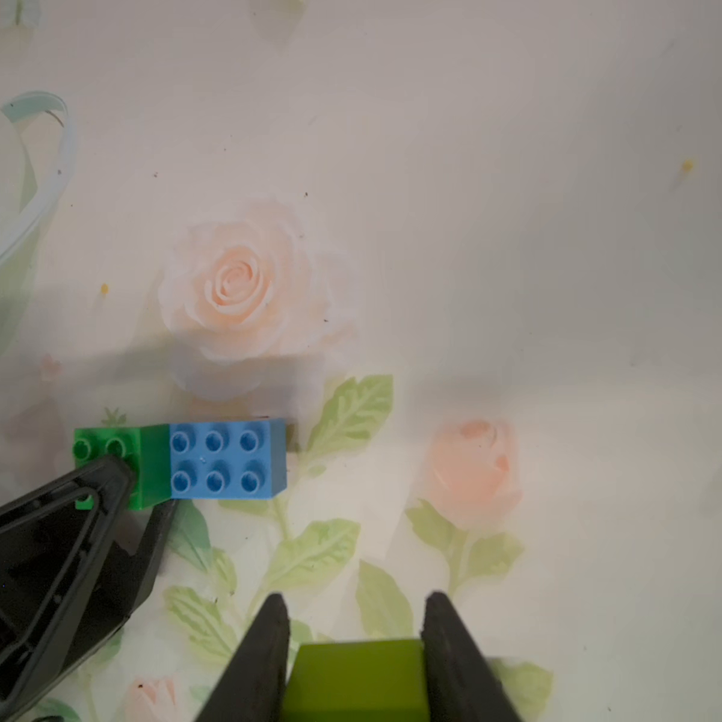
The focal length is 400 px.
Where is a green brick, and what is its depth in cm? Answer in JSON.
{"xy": [355, 680], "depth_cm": 7.1}
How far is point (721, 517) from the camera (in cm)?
16.5
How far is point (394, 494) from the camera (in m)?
0.198
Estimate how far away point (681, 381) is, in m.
0.169
